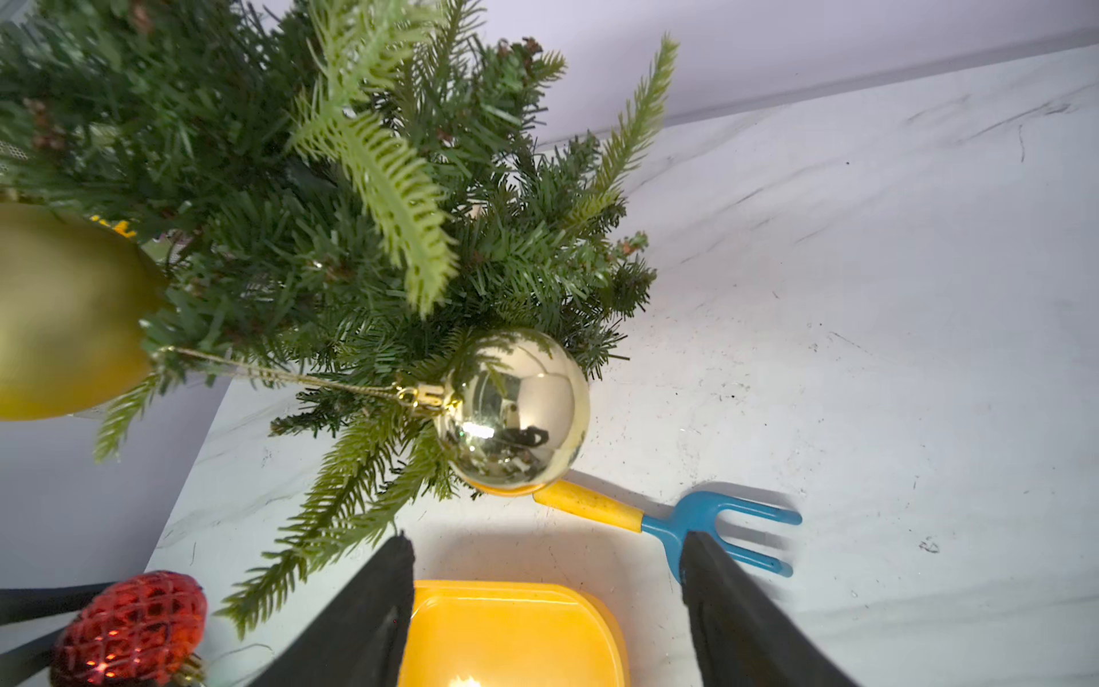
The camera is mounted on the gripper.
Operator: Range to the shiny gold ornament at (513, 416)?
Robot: 13.1 cm
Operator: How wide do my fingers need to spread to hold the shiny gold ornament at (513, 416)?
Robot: 5.4 cm
